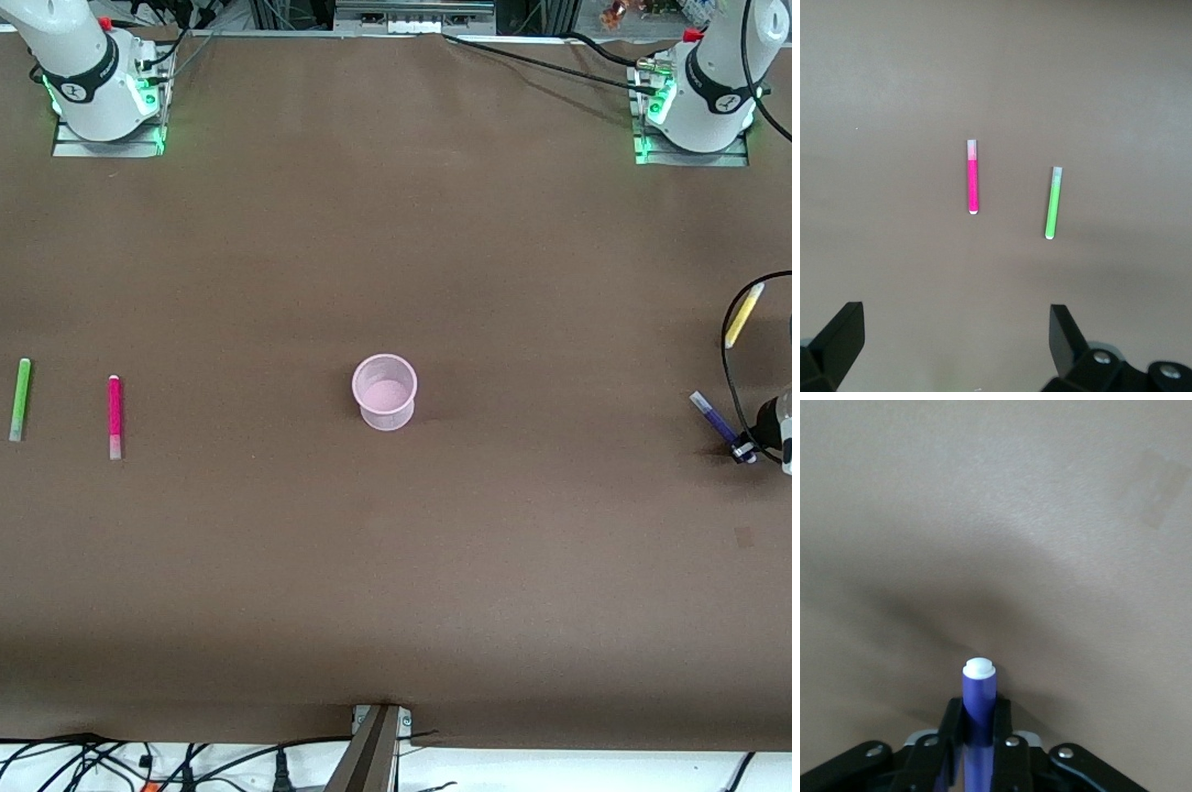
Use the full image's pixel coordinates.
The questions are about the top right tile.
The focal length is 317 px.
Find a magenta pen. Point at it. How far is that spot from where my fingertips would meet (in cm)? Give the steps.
Where the fingertips would meet: at (960, 312), depth ≈ 16.4 cm
Magenta pen: at (972, 186), depth ≈ 56.1 cm
Ahead = object depth − fingertip depth = 56.1 − 16.4 = 39.7 cm
Right of the fingertips ≈ -0.4 cm
Down from the fingertips ≈ -7.9 cm
Distance = √(ahead² + right² + down²) = √(39.7² + (-0.4)² + (-7.9)²) = 40.5 cm
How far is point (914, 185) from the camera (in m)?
0.570
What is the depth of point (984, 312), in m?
0.612
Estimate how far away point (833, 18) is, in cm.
52.3
